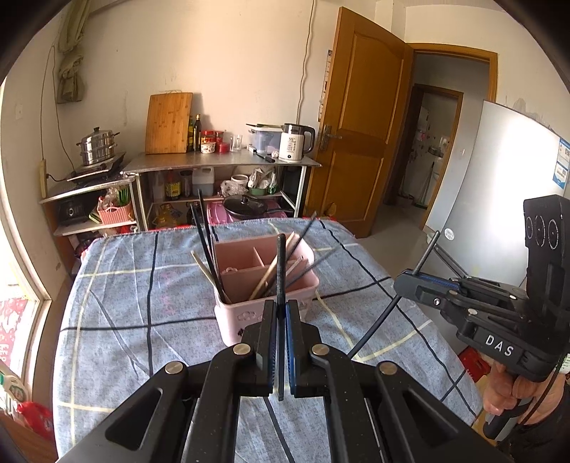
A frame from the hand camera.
Q: What's the range from the camera to the surface at (345, 180)? In meters, please.
A: 1.60m.
Q: Straight-line distance, the surface at (412, 133) to the surface at (144, 198)? In meters, please.
A: 3.36m.
Q: Tell me the distance from the camera to the surface at (144, 198). In meters, please.
A: 1.08m.
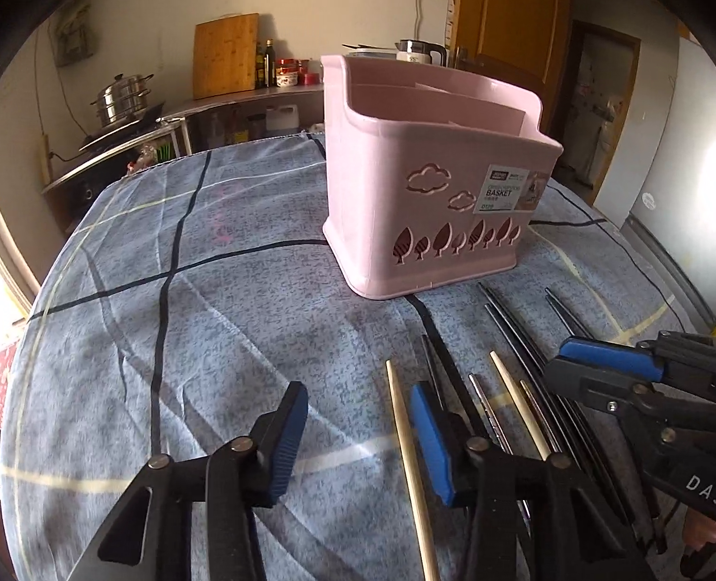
Q: What's the range from the camera to the surface at (430, 404)? In meters, please.
A: 0.09m.
Q: Straight-line distance, the surface at (130, 276) to the surface at (560, 123)? In meters, please.
A: 3.53m.
Q: Tell me the distance from the camera to the surface at (560, 123). In meters, please.
A: 2.12m.
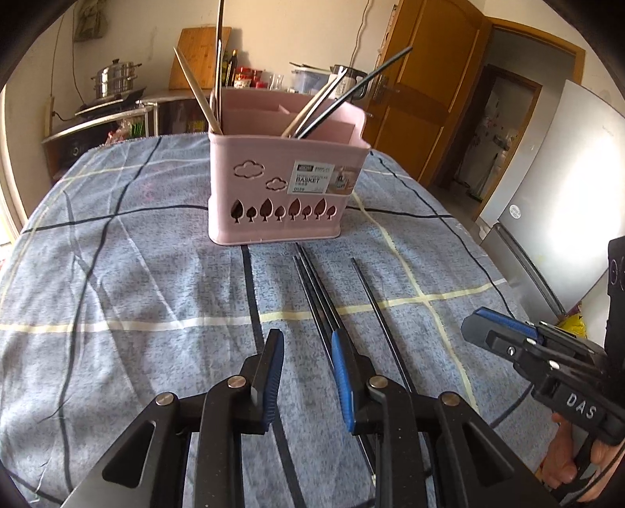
Q: What's the range from the camera to the surface at (211, 116)? In meters, please.
A: 0.16m.
Q: Straight-line distance, the surface at (287, 135) to the surface at (455, 158)? In meters, please.
A: 3.32m.
Q: Tell me the distance from the camera to the surface at (455, 158). In meters, please.
A: 2.63m.
